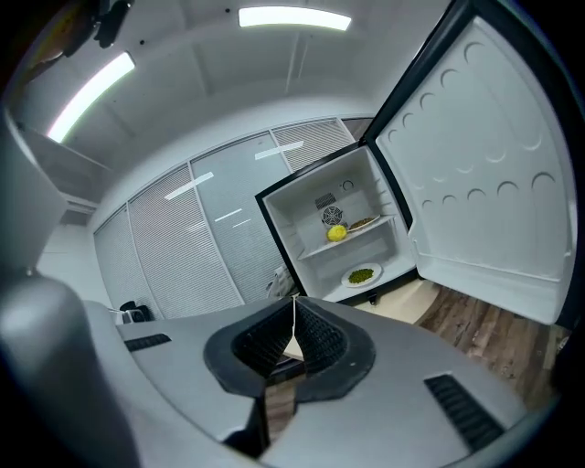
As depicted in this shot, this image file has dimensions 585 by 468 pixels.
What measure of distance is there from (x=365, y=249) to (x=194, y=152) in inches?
82.51

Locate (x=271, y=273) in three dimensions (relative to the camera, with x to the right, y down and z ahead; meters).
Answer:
(-0.230, 0.446, 1.401)

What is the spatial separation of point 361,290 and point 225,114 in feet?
8.036

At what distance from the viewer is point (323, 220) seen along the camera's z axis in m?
0.602

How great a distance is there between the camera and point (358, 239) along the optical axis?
22.39 inches

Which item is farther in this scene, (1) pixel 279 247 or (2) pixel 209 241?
(2) pixel 209 241

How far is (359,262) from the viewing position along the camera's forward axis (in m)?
0.557

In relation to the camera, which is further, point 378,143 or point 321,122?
point 321,122

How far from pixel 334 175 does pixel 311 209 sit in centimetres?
17.9

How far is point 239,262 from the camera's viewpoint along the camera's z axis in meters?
1.365

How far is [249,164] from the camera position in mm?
1491

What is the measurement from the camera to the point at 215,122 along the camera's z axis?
1464mm

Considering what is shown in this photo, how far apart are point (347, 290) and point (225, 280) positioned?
4.304ft

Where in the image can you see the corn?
(336, 234)

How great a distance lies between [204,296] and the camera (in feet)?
4.181

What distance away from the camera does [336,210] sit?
57.8cm

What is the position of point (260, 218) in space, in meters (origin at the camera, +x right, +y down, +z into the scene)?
(-0.360, -0.141, 1.441)
